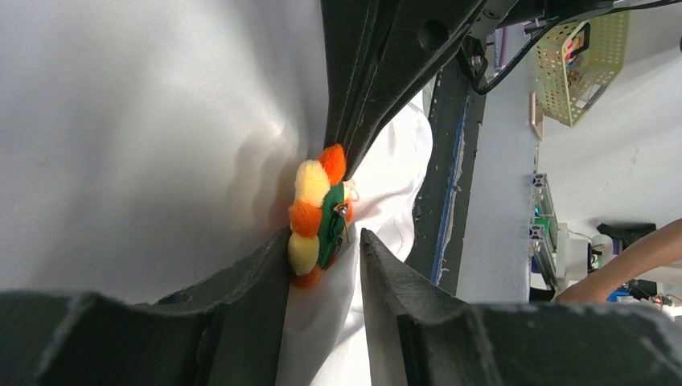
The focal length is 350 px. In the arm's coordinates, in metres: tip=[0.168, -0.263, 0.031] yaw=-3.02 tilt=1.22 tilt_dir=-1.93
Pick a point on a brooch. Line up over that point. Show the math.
Brooch: pixel (314, 201)
Where the gripper would land: (325, 235)
Offset right in the picture: about -0.020 m
Offset up in the picture: about 0.013 m
Picture right, in the arm's axes = (cos(yaw), sin(yaw)) = (cos(-3.02), sin(-3.02)) = (-0.993, -0.121)
Picture up, in the arm's axes = (-sin(yaw), cos(yaw)) = (0.121, -0.993)
Move = offset right * picture right + offset up * picture up = -0.020 * (-0.993, -0.121) + 0.013 * (0.121, -0.993) = (0.021, -0.010) m
New position = tip + move = (0.168, -0.263) + (0.021, -0.010) = (0.189, -0.273) m
Length of the move = sqrt(0.021^2 + (-0.010)^2) = 0.023 m
Already lined up (within 0.02 m)? 0.023 >= 0.02, so no
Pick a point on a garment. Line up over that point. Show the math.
Garment: pixel (145, 121)
Where the gripper would land: (325, 235)
Offset right in the picture: about -0.068 m
Offset up in the picture: about 0.037 m
Picture right, in the arm's axes = (cos(yaw), sin(yaw)) = (cos(-3.02), sin(-3.02)) = (-0.993, -0.121)
Picture up, in the arm's axes = (-sin(yaw), cos(yaw)) = (0.121, -0.993)
Move = offset right * picture right + offset up * picture up = -0.068 * (-0.993, -0.121) + 0.037 * (0.121, -0.993) = (0.072, -0.029) m
New position = tip + move = (0.168, -0.263) + (0.072, -0.029) = (0.240, -0.292) m
Length of the move = sqrt(0.072^2 + (-0.029)^2) = 0.078 m
Already lined up (within 0.02 m)? 0.078 >= 0.02, so no
